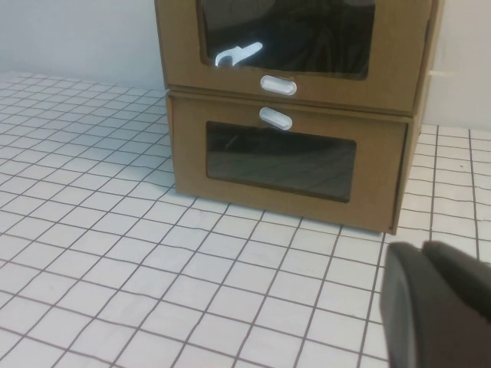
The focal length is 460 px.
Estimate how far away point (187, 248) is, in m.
0.524
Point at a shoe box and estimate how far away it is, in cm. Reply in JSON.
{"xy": [400, 47], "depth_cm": 41.8}
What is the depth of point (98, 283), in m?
0.478
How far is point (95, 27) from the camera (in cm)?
100.7
